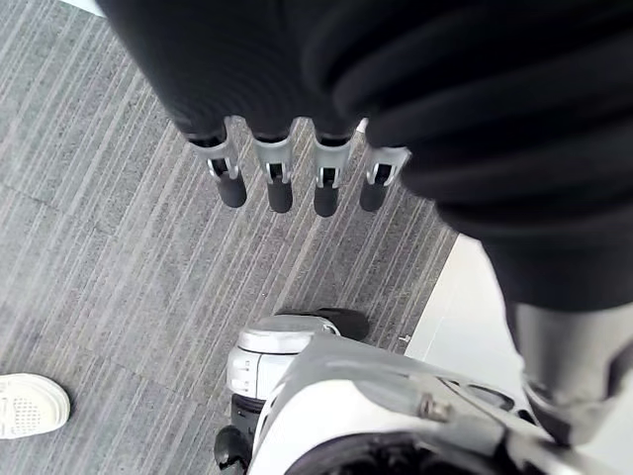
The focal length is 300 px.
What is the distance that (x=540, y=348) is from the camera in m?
0.080

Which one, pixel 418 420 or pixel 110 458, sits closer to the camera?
pixel 418 420

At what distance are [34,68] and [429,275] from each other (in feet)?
3.003

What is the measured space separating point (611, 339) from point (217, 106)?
0.384 feet

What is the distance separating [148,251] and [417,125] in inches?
25.98

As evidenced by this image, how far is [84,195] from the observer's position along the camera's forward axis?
60.4 centimetres

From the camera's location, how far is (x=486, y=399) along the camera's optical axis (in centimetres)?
13.6

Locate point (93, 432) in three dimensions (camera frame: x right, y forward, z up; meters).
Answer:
(-0.478, 0.605, -0.383)

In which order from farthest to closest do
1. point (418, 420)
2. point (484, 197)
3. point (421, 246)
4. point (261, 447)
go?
1. point (421, 246)
2. point (261, 447)
3. point (418, 420)
4. point (484, 197)

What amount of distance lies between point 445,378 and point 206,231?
55.6cm

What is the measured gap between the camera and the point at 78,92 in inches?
23.79

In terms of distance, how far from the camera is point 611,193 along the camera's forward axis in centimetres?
5.2

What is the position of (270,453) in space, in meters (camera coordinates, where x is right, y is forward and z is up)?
(-0.024, 0.125, -0.087)

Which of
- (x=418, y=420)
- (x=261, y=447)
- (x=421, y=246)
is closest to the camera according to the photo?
(x=418, y=420)

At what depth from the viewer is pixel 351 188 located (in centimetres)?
59.9

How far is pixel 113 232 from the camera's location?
603 mm

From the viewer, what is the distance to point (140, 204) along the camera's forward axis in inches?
23.71

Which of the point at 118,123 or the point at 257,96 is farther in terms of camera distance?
the point at 118,123

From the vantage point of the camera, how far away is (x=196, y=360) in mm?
601

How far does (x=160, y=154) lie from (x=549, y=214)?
686mm

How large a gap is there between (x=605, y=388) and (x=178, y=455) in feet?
2.465

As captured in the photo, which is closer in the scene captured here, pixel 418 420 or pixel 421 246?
pixel 418 420

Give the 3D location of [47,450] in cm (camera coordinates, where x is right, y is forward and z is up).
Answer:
(-58.0, 60.5, -42.7)
